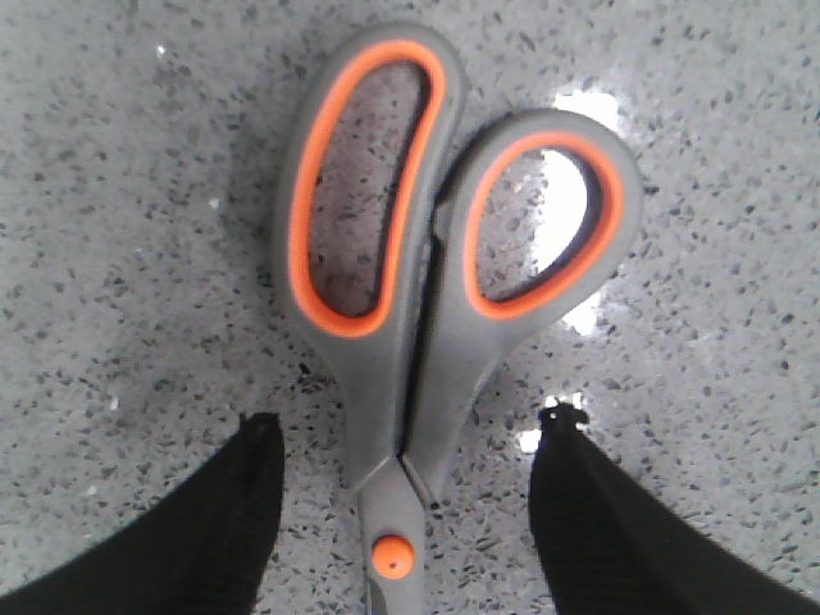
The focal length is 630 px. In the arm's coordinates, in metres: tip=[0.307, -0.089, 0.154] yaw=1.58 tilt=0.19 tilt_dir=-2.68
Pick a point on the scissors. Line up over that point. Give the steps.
Scissors: pixel (411, 374)
Spot straight below the gripper: (417, 401)
Error right in the picture ≈ -0.002 m
Error up in the picture ≈ 0.006 m
Picture right, in the arm's axes = (cos(yaw), sin(yaw)) = (cos(1.58), sin(1.58)) = (-0.009, 1.000)
Picture up, in the arm's axes = (-sin(yaw), cos(yaw)) = (-1.000, -0.009)
Move = error right · picture right + error up · picture up = -0.002 · (-0.009, 1.000) + 0.006 · (-1.000, -0.009) = (-0.006, -0.002) m
Target = tip + move = (0.307, -0.089) + (-0.006, -0.002) = (0.301, -0.091) m
Length of the move = √((-0.006)² + (-0.002)²) = 0.006 m
Lined up before the move (within 0.02 m)? 0.006 < 0.02, so yes
